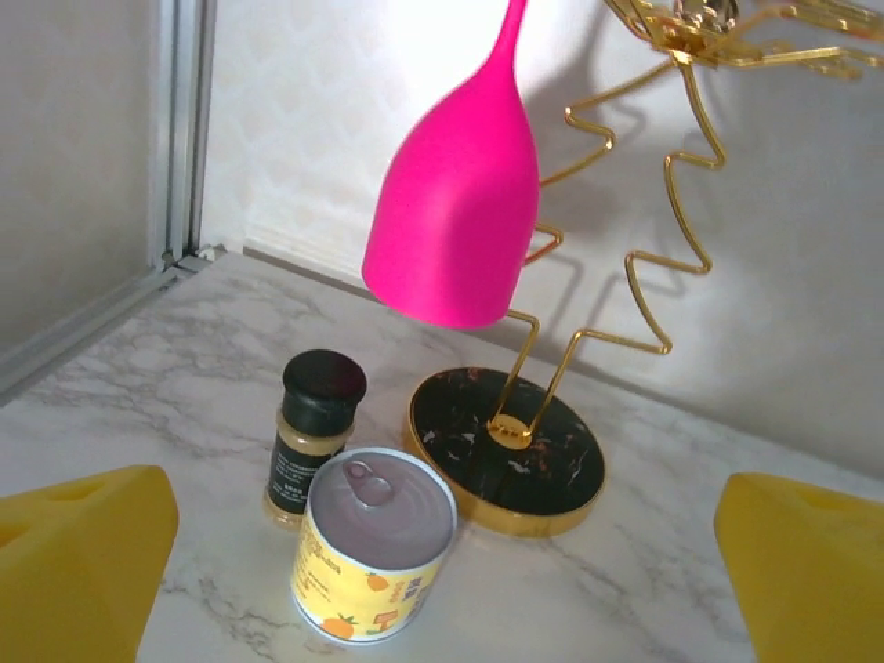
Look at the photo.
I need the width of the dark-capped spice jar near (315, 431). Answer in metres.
About 0.036 m.
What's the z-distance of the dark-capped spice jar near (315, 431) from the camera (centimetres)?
About 26.3 cm.
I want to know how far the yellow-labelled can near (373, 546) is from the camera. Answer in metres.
About 0.246 m.
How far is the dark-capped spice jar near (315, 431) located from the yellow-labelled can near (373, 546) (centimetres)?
About 6.0 cm.
